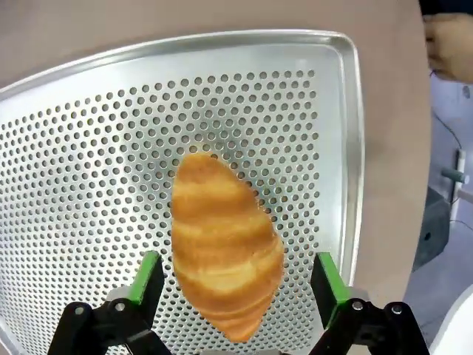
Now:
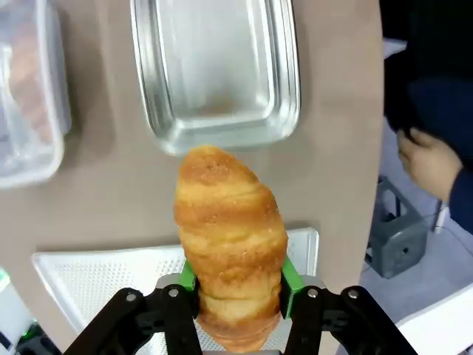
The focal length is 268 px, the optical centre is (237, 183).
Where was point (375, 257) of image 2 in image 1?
hidden
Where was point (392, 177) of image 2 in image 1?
hidden
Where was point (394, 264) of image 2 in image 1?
[416, 254]
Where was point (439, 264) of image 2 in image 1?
[453, 265]
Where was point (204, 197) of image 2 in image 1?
moved
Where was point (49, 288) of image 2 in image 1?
out of view
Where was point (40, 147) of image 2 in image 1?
out of view
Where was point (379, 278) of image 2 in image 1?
hidden
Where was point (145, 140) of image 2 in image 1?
out of view
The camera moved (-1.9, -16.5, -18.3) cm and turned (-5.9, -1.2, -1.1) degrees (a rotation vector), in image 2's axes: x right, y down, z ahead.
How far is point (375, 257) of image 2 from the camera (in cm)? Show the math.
Same point in image 1: hidden, so can't triangulate
Estimated depth ~ 104.1 cm
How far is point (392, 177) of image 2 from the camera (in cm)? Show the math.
Same point in image 1: hidden, so can't triangulate
Estimated depth ~ 132.0 cm
